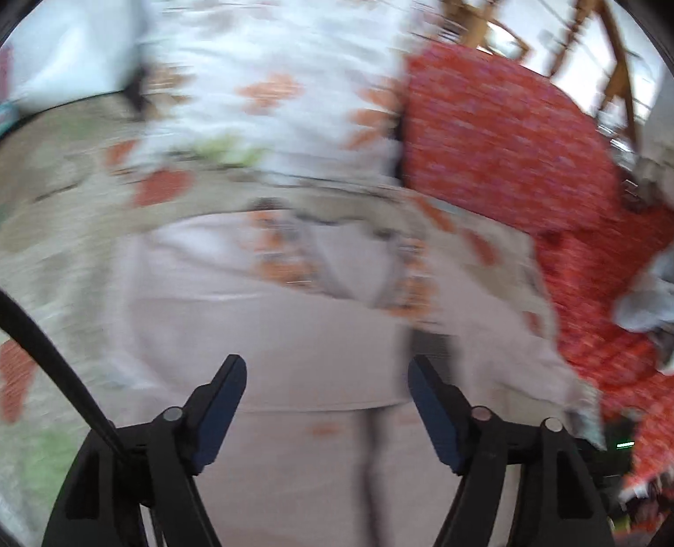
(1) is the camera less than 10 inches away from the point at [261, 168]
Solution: Nope.
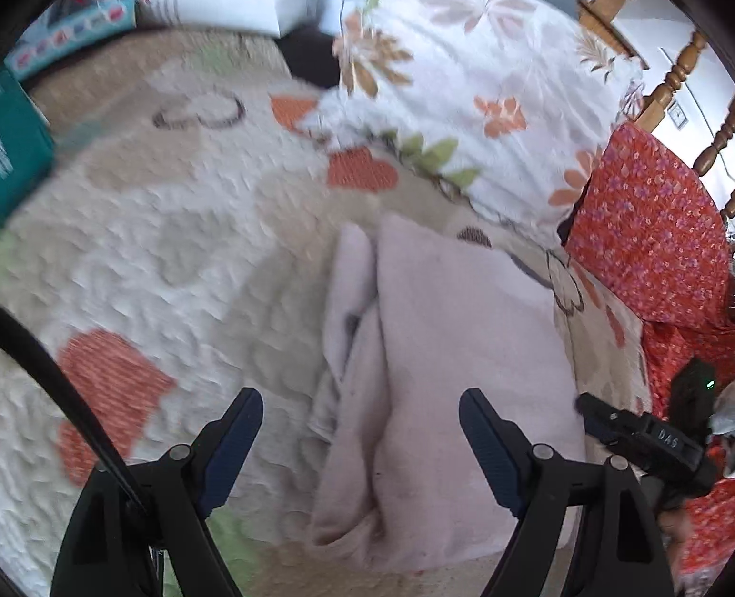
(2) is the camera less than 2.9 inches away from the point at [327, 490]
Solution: Nope.
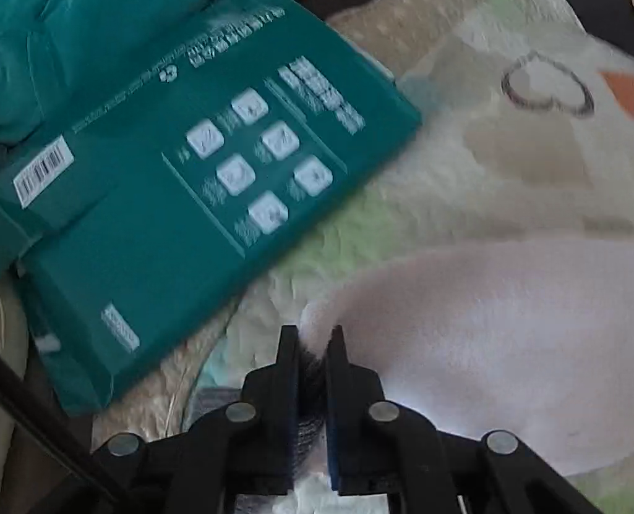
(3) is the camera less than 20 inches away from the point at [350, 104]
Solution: Yep.
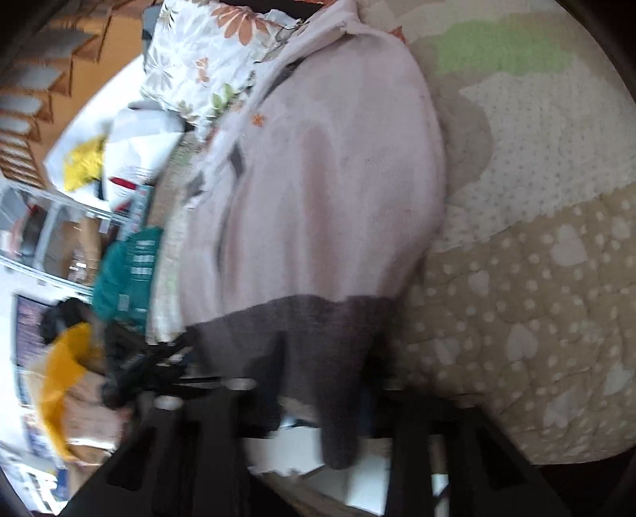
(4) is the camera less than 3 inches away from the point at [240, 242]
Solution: Nope.
